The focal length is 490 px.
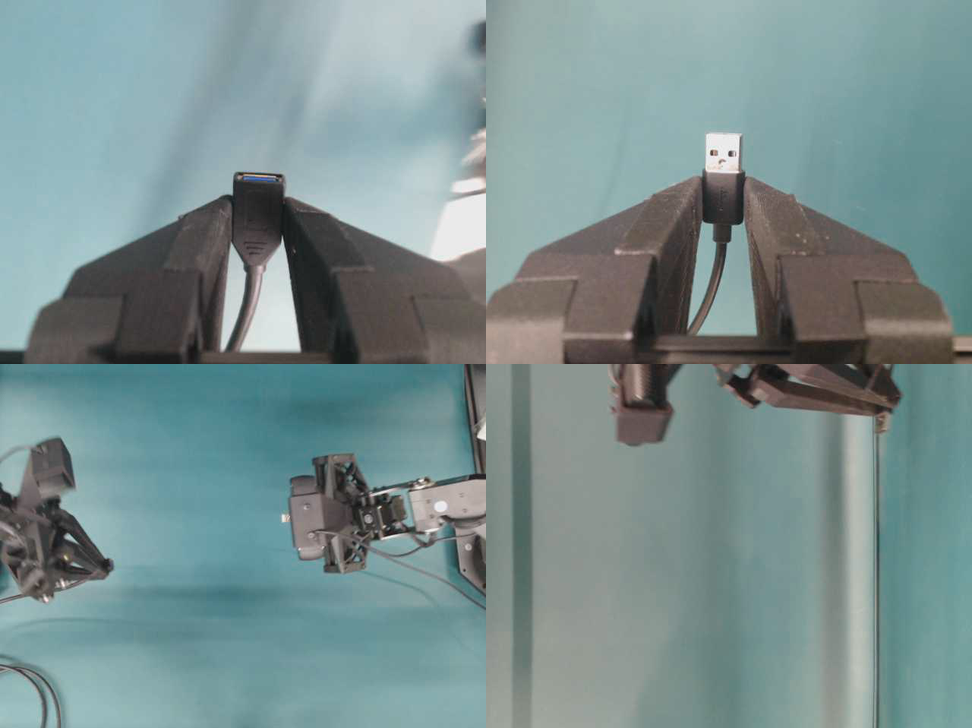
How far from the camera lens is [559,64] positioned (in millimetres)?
238

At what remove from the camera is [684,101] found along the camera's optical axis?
254 mm

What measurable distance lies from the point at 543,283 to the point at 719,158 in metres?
0.09

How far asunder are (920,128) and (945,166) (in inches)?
1.10

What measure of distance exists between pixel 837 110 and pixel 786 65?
1.51 inches

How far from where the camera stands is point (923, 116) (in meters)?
0.29

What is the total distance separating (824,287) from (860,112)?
21.7 centimetres

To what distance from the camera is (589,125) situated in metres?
0.25

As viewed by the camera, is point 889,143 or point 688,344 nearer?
point 688,344

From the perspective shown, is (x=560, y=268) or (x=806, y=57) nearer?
(x=560, y=268)

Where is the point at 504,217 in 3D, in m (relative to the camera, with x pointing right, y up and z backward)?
(-0.108, -0.014, -0.240)

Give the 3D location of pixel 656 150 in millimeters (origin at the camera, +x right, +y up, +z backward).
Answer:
(-36, 20, -255)

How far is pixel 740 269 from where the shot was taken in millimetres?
270

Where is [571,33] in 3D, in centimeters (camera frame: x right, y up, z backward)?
(-7.4, 7.5, -23.7)

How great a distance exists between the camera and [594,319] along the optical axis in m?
0.07

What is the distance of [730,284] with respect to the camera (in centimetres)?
27.0

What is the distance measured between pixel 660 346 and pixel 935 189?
25.5cm

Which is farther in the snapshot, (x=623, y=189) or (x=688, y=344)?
(x=623, y=189)

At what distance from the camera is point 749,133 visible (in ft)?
0.86

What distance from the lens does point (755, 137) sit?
0.26 metres
